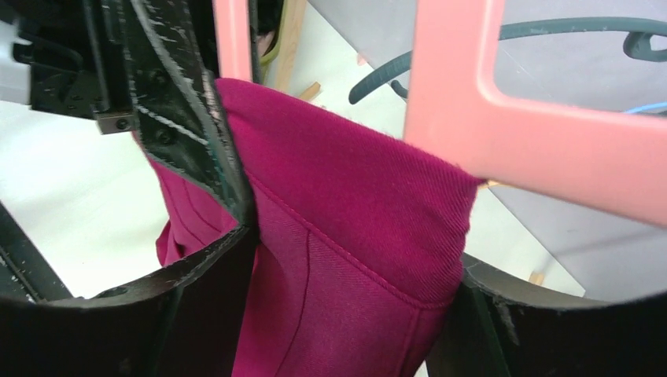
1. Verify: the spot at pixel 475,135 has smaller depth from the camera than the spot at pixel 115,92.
yes
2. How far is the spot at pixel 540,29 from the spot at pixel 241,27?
~7.0 in
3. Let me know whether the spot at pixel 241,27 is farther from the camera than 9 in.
no
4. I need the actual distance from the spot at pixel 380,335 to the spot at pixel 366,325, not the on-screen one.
~0.2 in
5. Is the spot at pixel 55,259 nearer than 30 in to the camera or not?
yes
